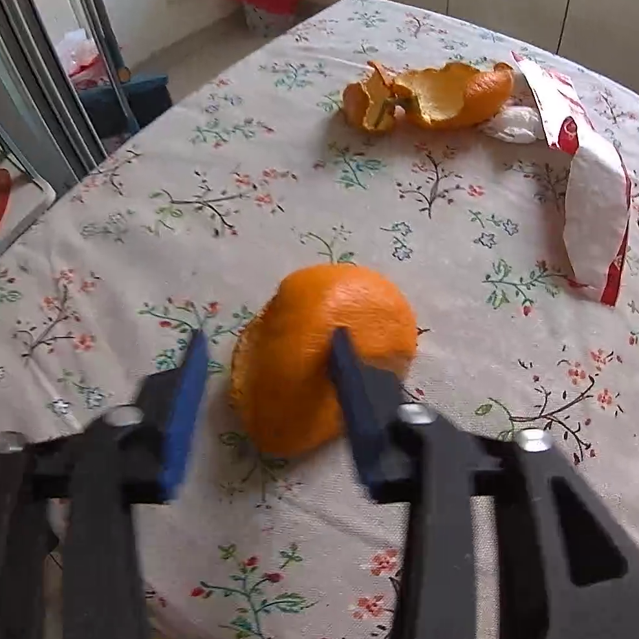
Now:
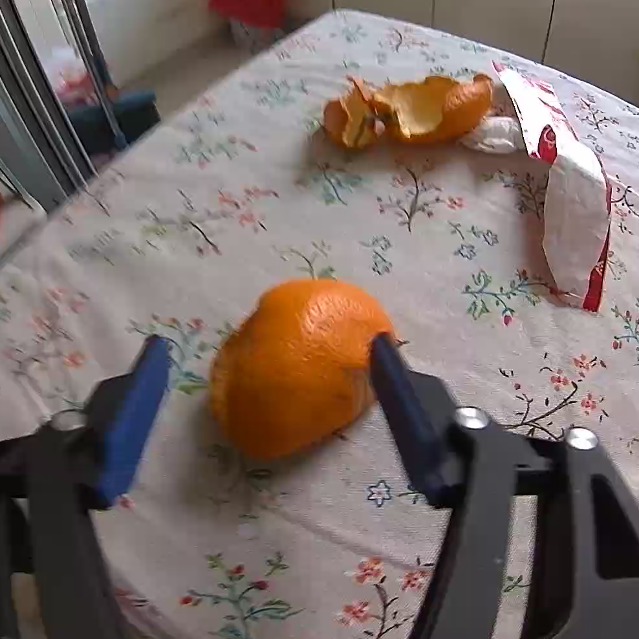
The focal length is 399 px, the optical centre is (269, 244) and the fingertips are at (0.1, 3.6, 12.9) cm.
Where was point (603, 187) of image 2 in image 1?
[622, 181]
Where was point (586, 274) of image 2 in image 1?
[605, 267]
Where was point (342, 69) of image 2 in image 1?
[360, 53]
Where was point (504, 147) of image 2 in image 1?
[524, 137]
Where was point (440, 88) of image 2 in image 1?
[461, 75]
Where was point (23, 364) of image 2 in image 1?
[31, 346]
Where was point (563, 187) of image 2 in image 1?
[583, 178]
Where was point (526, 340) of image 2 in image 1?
[546, 332]
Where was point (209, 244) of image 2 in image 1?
[225, 226]
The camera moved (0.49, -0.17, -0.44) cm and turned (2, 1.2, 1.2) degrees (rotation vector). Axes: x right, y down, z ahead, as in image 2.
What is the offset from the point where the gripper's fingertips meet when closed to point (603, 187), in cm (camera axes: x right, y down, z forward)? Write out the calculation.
Same point in image 1: (622, 181)
Lens distortion: too large to triangulate
Depth by eye ≈ 15.8 cm
Right of the camera ≈ 18.1 cm
Down from the camera ≈ -3.1 cm
From the fingertips = (right, down, depth) - fingertips = (18.1, -3.1, 15.8) - (0.1, 3.6, 12.9) = (18.0, -6.7, 2.9) cm
Between the fingers? no
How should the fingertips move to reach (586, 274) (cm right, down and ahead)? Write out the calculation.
Same point in image 1: (605, 267)
Lens distortion: too large to triangulate
Depth by eye ≈ 15.3 cm
Right of the camera ≈ 16.0 cm
Down from the camera ≈ 1.5 cm
From the fingertips = (right, down, depth) - fingertips = (16.0, 1.5, 15.3) - (0.1, 3.6, 12.9) = (15.9, -2.1, 2.4) cm
Between the fingers? no
